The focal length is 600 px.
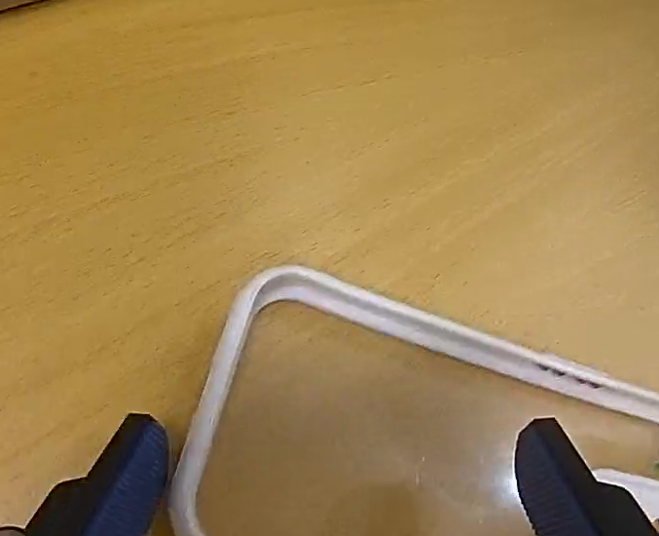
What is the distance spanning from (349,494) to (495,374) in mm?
52

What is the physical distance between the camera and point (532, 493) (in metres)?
0.098

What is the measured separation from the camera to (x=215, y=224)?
148 millimetres

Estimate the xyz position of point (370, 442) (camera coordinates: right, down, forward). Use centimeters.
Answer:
(0.9, 3.9, 13.1)

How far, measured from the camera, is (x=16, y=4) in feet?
0.529

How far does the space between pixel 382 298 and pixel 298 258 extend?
0.91 inches

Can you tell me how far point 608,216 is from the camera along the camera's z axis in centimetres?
20.5

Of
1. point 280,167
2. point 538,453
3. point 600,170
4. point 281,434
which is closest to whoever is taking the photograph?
point 538,453

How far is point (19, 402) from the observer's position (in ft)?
0.364

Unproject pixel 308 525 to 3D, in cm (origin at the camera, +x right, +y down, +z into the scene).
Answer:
(-0.5, 5.4, 11.8)

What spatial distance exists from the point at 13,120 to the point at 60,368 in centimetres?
7.1

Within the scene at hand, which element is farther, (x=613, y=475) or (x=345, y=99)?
(x=345, y=99)

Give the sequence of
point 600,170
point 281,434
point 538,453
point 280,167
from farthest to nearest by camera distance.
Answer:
1. point 600,170
2. point 280,167
3. point 281,434
4. point 538,453

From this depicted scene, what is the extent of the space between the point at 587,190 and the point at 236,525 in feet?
0.556

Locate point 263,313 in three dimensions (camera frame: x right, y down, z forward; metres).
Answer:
(-0.015, 0.011, 0.140)

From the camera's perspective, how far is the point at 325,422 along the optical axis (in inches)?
5.15

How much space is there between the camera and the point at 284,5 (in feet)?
0.662

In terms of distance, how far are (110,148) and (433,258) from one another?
3.65 inches

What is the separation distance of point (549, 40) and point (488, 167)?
0.112 meters

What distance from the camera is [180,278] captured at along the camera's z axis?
13.8 cm

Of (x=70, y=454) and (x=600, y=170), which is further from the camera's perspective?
(x=600, y=170)

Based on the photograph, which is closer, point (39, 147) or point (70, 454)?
point (70, 454)

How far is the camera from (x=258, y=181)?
0.159 metres
